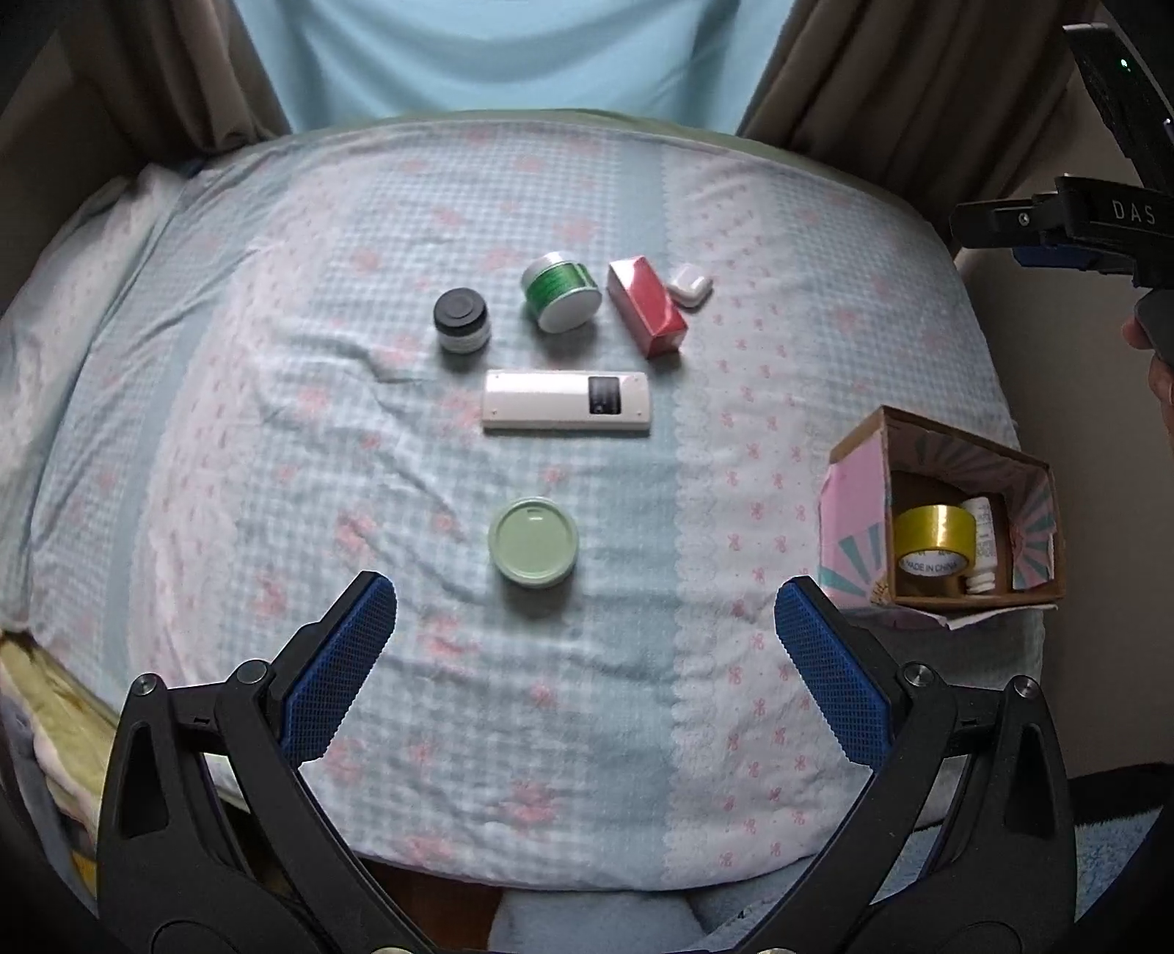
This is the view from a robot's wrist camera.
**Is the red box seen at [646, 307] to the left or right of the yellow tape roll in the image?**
left

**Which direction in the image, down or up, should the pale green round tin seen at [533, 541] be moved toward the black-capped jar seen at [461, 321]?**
up

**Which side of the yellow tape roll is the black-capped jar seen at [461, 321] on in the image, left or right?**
left

